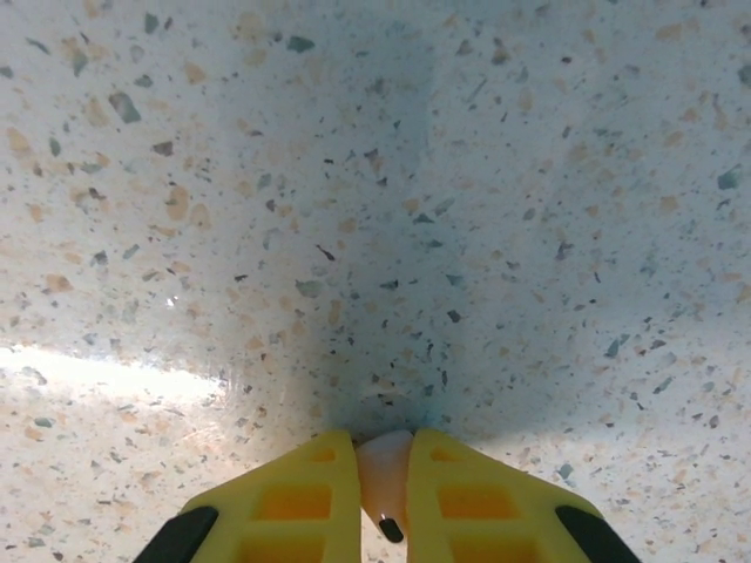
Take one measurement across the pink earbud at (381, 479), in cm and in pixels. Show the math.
Real span ~ 1.8 cm
Opposite edges: (377, 525), (385, 434)
Apparent span = sqrt((385 - 377)**2 + (525 - 434)**2) = 91 px
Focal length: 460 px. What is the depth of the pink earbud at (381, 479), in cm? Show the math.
Distance from the camera = focal length * real span / apparent span = 460 * 1.8 / 91 = 9.1 cm
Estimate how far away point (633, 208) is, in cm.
8.2
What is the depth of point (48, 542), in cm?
9.8
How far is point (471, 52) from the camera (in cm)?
7.1
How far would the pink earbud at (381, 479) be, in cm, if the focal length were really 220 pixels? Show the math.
Distance from the camera = focal length * real span / apparent span = 220 * 1.8 / 91 = 4.4 cm
